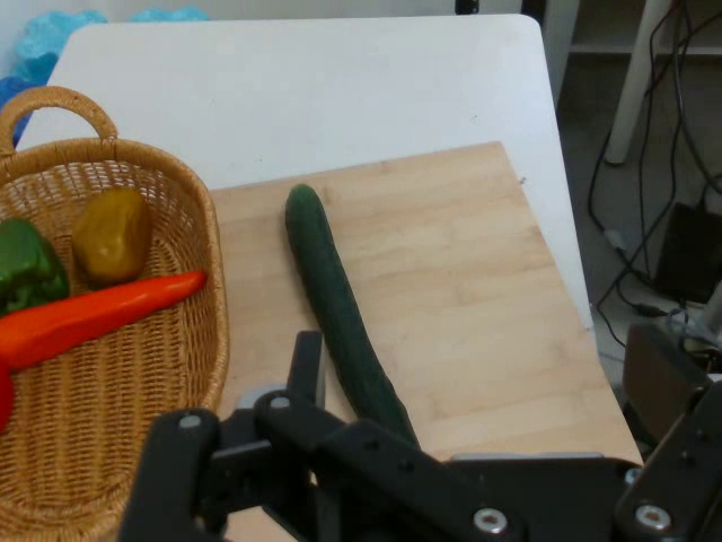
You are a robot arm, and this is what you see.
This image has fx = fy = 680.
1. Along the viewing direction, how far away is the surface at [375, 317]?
I'd estimate 58.4 centimetres.
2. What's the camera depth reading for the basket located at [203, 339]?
The camera is 56.5 centimetres from the basket located at [203, 339].
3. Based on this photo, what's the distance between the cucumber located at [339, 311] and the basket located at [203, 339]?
About 11.6 centimetres apart.
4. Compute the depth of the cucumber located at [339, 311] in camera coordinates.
Its depth is about 54.9 centimetres.
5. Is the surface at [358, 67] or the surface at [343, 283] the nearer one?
Pretty sure it's the surface at [343, 283].
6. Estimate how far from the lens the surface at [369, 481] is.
Roughly 10.6 centimetres from the viewpoint.
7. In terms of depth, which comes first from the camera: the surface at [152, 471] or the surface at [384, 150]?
Looks like the surface at [152, 471].
